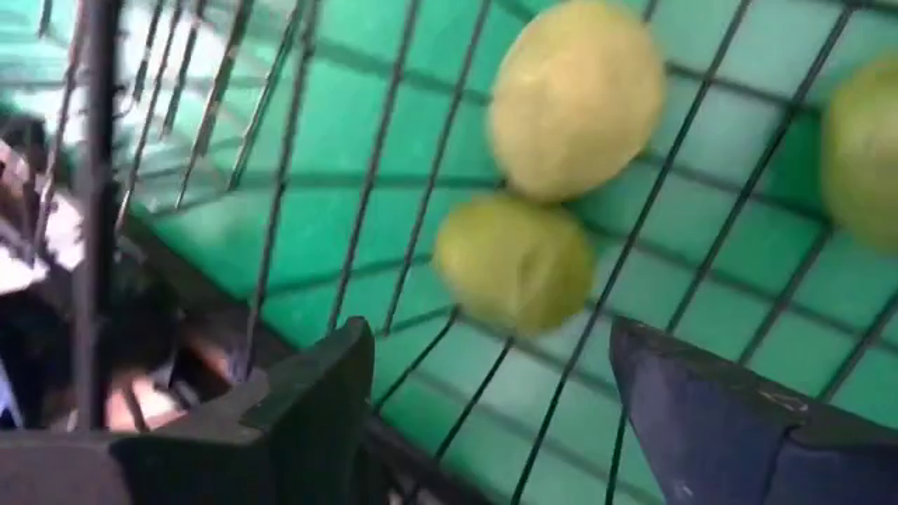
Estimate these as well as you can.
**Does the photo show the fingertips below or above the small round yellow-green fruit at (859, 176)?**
The fingertips appear below the small round yellow-green fruit at (859, 176) in the photo.

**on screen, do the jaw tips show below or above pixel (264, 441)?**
The jaw tips appear above pixel (264, 441) in the photo.

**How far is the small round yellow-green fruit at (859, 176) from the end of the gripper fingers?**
About 10 centimeters from the small round yellow-green fruit at (859, 176).

